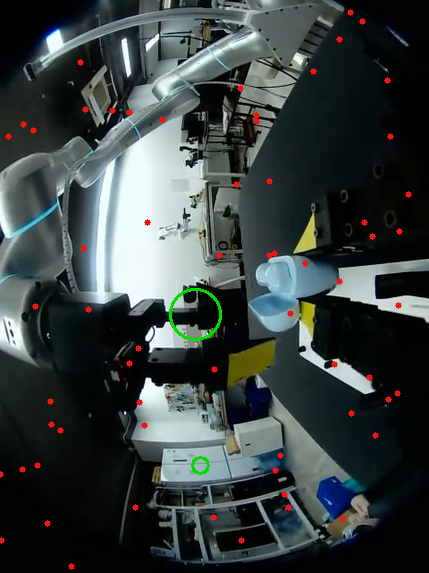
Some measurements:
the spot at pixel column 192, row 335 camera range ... 3.0 m
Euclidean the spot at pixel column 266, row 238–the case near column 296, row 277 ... 0.4 m
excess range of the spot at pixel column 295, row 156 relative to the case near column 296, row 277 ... 0.2 m
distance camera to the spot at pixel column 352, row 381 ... 0.2 m
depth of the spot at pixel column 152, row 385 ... 2.9 m
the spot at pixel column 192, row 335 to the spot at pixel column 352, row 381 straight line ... 3.0 m
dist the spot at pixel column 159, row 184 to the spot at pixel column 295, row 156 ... 3.3 m
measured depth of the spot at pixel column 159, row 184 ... 3.0 m
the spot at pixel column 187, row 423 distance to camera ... 2.8 m
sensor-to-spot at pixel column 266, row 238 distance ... 0.5 m
